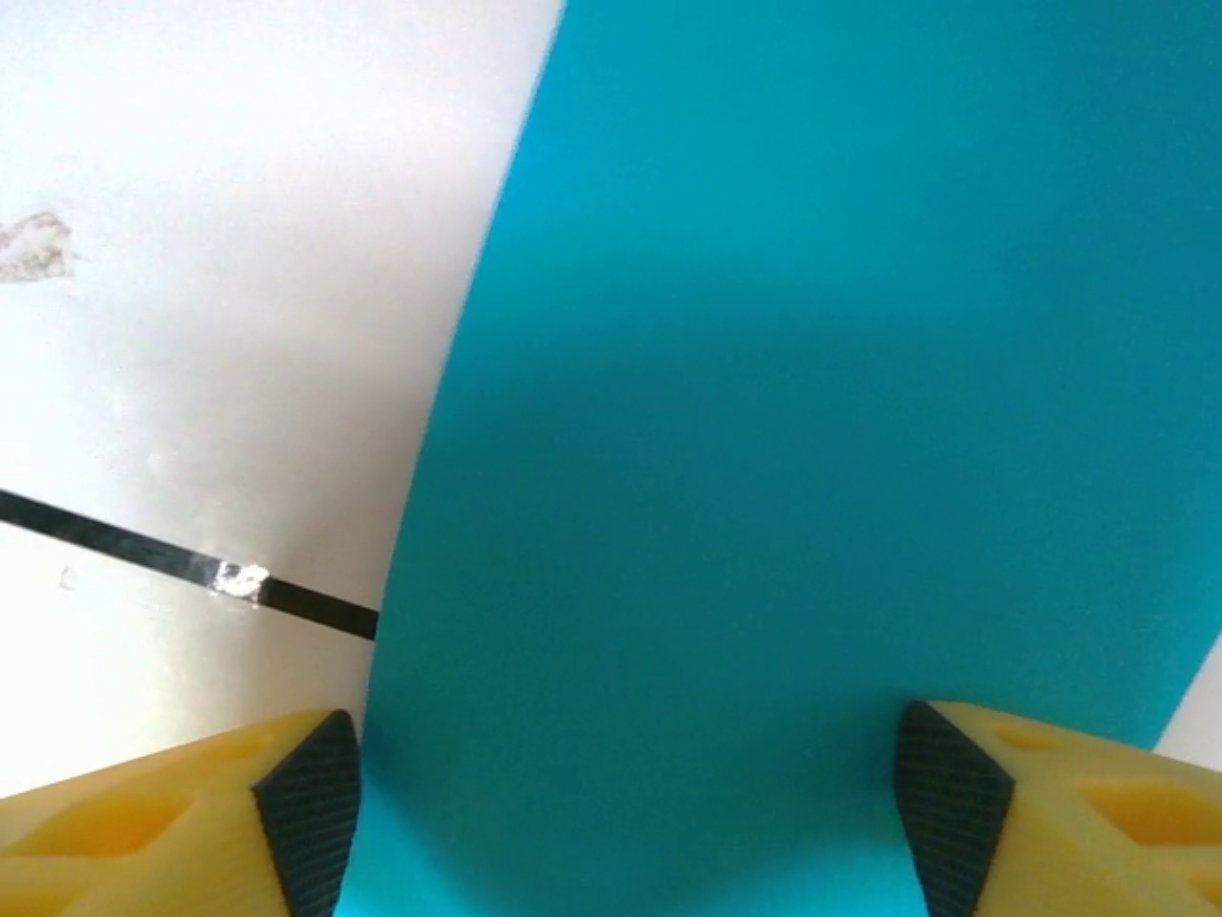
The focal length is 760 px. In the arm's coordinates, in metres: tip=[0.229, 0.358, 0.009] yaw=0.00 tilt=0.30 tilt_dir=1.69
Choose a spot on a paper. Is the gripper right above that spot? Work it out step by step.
Paper: pixel (821, 383)
Spot straight below the gripper: (627, 739)
Gap right in the image ≈ 0.023 m
Gap up in the image ≈ 0.044 m
Image right, in the arm's axes = (cos(yaw), sin(yaw)) = (cos(0.00), sin(0.00)) = (1.000, 0.000)
Image up, in the arm's axes = (-sin(yaw), cos(yaw)) = (0.000, 1.000)
Move = gap right × image right + gap up × image up = 0.023 × (1.000, 0.000) + 0.044 × (0.000, 1.000) = (0.023, 0.044) m
Target = tip + move = (0.229, 0.358) + (0.023, 0.044) = (0.252, 0.402) m
Distance to move = √(0.023² + 0.044²) = 0.050 m
Lined up (within 0.02 m)? 0.050 ≥ 0.02, so no
